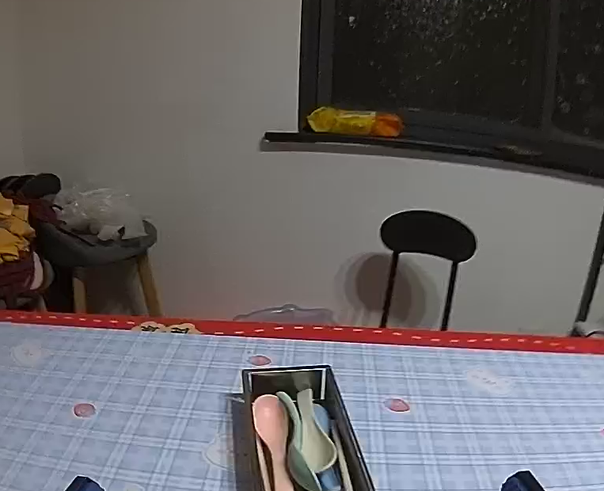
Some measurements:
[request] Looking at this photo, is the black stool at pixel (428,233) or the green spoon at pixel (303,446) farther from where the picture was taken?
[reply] black stool
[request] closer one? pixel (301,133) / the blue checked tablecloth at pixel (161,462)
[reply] blue checked tablecloth at pixel (161,462)
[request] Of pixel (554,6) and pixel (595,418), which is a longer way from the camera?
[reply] pixel (554,6)
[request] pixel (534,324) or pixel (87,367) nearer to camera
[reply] pixel (87,367)
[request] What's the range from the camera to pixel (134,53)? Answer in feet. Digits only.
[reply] 4.1
